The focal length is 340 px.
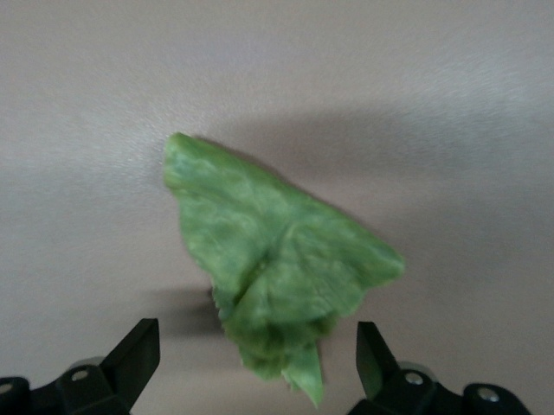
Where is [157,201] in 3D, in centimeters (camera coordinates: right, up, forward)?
(-5.8, 0.4, 15.8)

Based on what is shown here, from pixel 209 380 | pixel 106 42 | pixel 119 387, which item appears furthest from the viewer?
pixel 209 380

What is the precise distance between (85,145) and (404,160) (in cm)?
14.8

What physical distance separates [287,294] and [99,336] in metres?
0.099

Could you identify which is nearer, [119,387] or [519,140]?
[119,387]

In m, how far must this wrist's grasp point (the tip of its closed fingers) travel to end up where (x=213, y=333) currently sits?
0.025

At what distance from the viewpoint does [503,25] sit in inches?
5.76

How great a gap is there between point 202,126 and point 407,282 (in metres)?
0.124

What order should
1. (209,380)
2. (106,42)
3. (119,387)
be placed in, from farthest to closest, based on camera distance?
1. (209,380)
2. (106,42)
3. (119,387)

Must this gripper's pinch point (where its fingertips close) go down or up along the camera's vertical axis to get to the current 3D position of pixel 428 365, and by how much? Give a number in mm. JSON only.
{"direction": "down", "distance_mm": 19}

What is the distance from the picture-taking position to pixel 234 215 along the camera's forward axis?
0.155 m

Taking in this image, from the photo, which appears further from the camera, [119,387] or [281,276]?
[281,276]

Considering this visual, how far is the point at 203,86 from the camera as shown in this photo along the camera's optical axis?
0.149 metres

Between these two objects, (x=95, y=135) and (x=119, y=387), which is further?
(x=95, y=135)

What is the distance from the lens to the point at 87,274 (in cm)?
16.4

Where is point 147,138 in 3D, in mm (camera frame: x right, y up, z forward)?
(-60, 33, 153)

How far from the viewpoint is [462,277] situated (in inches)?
6.60

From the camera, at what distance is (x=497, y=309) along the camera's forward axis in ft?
0.561

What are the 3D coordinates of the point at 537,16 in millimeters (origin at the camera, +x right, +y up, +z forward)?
(112, 85, 146)

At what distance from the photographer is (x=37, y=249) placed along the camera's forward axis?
161 mm

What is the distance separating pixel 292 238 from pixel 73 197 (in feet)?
0.344

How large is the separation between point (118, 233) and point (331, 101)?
118 millimetres

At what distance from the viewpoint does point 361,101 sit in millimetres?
151

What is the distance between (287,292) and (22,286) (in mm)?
131

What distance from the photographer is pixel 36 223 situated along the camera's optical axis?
159mm

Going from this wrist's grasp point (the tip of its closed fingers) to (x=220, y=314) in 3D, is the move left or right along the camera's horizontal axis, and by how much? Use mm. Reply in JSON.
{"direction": "left", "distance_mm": 19}

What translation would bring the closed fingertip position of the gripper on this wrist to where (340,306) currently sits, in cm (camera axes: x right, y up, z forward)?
(4.0, 1.5, 0.0)
